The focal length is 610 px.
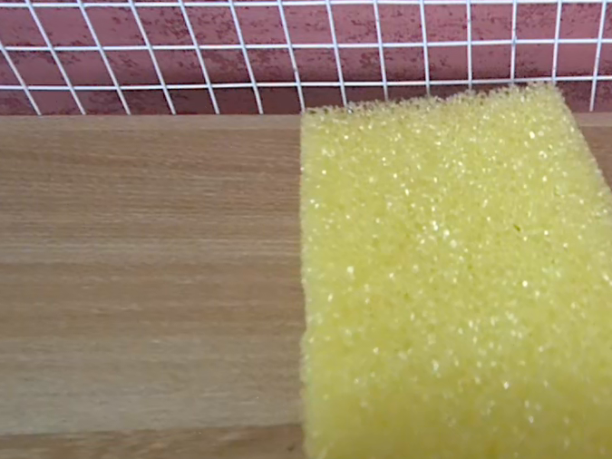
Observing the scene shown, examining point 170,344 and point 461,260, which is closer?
point 461,260

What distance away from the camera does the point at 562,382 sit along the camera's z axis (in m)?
0.090

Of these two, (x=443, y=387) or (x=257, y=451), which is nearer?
(x=443, y=387)

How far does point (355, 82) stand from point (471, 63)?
7.3 cm

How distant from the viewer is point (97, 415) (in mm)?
143

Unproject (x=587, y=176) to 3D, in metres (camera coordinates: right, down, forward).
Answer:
(0.056, -0.010, 0.113)

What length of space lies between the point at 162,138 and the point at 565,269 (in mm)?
135

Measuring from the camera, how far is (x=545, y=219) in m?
0.109

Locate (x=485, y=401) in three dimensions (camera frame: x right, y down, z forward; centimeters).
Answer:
(2.7, 2.5, 9.3)

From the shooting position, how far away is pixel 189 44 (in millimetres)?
377

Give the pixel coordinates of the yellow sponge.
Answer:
(464,303)

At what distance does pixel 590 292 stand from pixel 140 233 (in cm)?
11.7

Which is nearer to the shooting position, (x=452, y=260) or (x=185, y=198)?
(x=452, y=260)

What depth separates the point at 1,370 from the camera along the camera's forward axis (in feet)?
0.510

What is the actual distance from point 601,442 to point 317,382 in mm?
45

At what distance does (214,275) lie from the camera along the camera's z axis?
0.162 metres

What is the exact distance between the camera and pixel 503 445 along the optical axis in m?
0.088

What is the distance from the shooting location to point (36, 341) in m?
0.159
